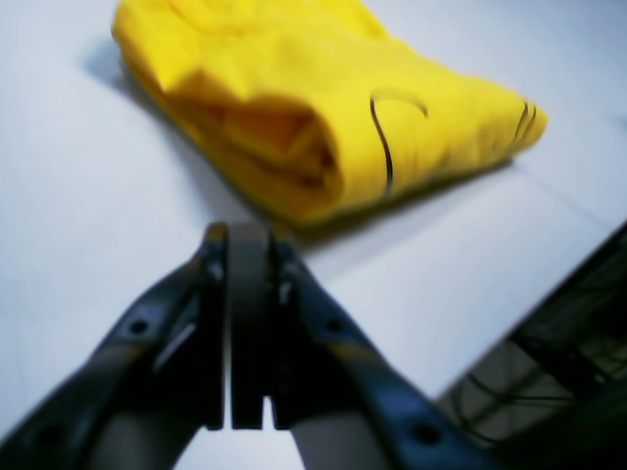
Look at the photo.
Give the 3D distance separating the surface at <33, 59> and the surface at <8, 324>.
roughly 0.182 metres
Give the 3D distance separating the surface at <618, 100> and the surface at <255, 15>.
roughly 0.303 metres
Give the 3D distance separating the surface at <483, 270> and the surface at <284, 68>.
roughly 0.140 metres
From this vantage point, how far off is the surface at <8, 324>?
roughly 0.161 metres
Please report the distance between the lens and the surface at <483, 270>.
roughly 0.255 metres
